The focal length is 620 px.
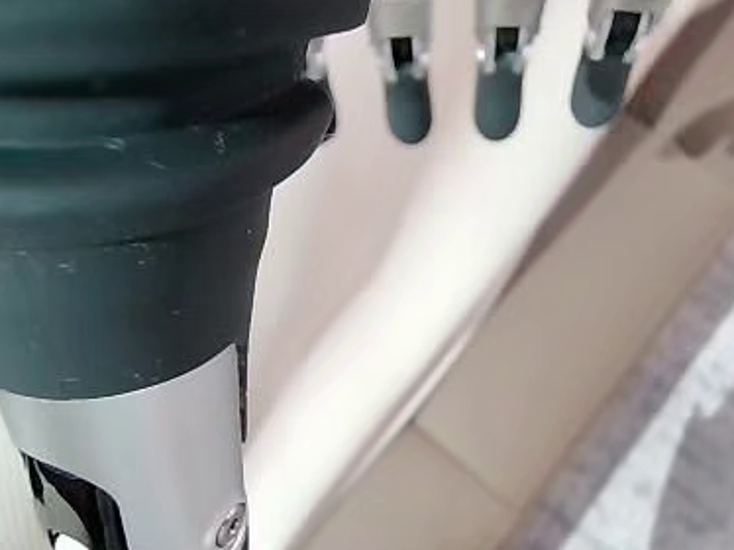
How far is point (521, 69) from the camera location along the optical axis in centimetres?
17.8

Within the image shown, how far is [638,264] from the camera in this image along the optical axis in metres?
0.349

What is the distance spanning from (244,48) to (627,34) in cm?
14.4

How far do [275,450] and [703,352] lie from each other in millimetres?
435

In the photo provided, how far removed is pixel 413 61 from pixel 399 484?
23.1cm

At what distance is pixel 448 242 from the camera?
0.950ft

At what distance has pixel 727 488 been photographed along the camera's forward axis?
0.500m

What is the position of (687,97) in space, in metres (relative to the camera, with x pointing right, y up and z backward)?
(0.192, 0.106, -0.363)

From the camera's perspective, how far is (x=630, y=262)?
0.348 meters

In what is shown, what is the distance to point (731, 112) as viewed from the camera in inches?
14.39

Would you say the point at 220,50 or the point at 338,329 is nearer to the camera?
the point at 220,50

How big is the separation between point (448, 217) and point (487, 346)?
90 millimetres

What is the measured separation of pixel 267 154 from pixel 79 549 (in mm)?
45

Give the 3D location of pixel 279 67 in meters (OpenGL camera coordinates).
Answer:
(-0.008, 0.018, -0.056)

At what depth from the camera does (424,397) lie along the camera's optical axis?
331mm

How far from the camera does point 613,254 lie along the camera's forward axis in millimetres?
348

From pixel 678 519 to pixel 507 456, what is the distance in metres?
0.271

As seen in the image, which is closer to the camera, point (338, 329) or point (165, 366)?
point (165, 366)

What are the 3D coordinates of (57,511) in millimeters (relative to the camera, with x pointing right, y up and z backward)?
(-30, -23, -63)

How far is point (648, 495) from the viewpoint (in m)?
0.513

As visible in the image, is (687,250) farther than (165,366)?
Yes
